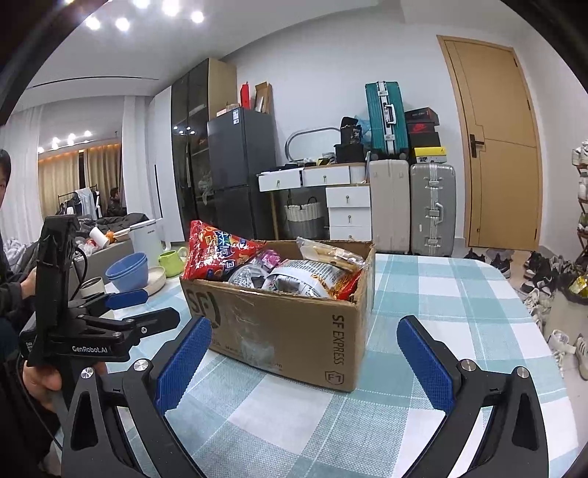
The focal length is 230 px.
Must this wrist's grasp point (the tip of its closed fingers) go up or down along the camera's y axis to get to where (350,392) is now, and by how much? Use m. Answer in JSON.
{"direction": "down", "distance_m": 0.107}

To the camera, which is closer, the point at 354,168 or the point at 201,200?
the point at 354,168

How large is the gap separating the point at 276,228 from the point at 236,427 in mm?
2247

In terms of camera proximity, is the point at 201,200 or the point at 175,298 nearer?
the point at 175,298

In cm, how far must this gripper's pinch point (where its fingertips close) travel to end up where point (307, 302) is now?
5.3

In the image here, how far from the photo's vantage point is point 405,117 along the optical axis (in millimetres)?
1506

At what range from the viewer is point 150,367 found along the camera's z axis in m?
0.060

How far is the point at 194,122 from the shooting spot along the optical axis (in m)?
2.295

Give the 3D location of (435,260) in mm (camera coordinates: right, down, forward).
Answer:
(331, 14, 505)

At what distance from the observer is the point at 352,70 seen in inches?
68.38

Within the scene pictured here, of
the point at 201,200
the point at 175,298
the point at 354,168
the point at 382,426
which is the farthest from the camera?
the point at 201,200

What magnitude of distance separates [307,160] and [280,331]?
81.46 inches

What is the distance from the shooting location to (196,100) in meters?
2.162

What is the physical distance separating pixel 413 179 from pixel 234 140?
1.710 meters

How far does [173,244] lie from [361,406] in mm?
3663

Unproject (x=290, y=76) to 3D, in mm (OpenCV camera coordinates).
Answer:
(-162, -2043, 1994)

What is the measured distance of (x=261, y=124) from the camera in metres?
2.071

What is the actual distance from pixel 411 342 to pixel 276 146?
260.1 cm

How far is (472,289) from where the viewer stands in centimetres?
34.7

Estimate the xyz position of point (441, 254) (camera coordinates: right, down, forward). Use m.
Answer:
(1.111, -0.005, 1.594)

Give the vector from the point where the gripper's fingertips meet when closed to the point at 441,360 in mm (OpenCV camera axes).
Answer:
(50, 3, -63)

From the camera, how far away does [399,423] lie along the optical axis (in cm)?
15.4

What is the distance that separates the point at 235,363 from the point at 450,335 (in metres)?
0.294

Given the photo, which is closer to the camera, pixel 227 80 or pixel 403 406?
pixel 403 406

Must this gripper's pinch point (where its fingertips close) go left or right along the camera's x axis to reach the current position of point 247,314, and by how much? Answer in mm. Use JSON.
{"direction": "left", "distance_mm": 58}

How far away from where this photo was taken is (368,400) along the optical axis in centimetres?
18.8

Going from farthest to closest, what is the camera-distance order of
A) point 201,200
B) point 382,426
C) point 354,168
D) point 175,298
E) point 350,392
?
point 201,200
point 354,168
point 175,298
point 350,392
point 382,426
